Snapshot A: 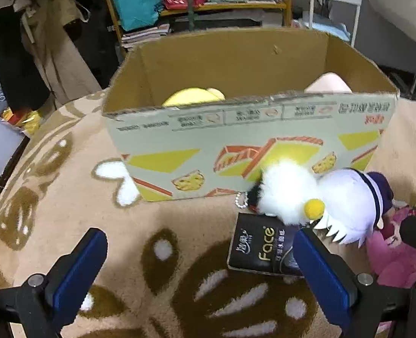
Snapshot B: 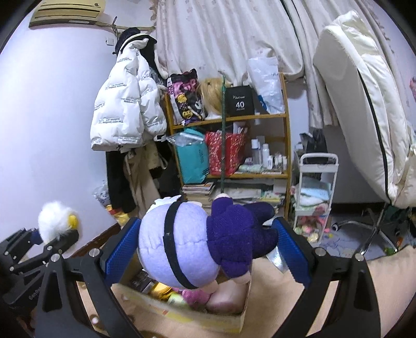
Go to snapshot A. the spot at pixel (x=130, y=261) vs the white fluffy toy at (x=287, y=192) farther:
the spot at pixel (x=130, y=261)
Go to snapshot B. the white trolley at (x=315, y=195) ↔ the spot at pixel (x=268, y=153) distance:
37.7 cm
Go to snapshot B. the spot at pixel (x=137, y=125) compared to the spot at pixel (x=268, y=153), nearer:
the spot at pixel (x=137, y=125)
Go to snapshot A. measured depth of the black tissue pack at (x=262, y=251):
16.9 cm
